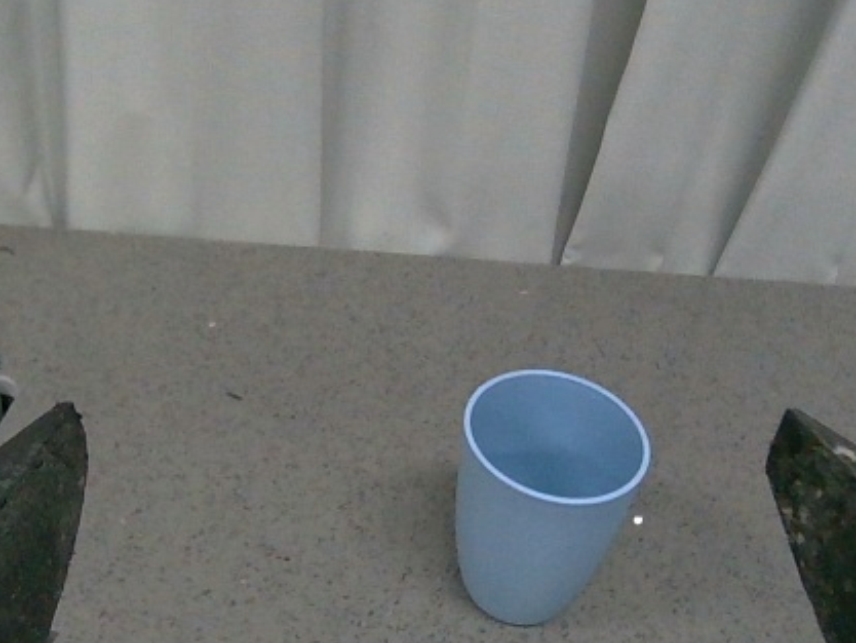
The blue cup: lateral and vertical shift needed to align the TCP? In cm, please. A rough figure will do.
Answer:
9 centimetres to the right and 21 centimetres down.
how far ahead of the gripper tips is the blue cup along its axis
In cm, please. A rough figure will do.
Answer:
Roughly 22 centimetres ahead of the tips.
